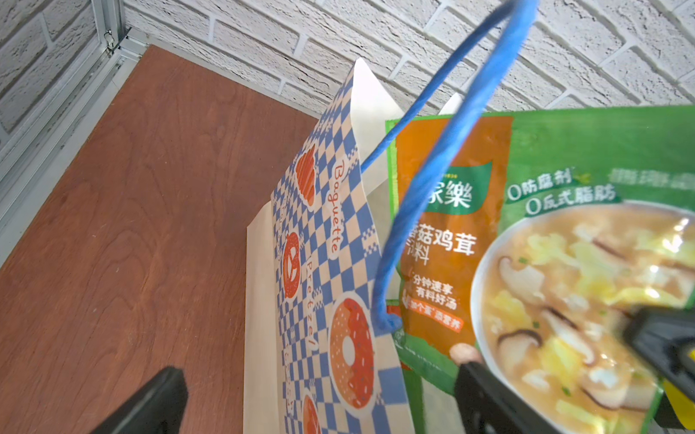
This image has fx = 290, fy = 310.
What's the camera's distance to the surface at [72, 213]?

30 cm

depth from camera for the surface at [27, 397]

23 cm

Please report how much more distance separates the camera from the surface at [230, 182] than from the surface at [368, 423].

27 cm

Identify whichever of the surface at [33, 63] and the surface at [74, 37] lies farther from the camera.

The surface at [74, 37]

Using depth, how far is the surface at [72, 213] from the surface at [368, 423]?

37 cm

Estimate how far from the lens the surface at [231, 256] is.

36 cm

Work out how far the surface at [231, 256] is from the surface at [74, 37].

37 cm

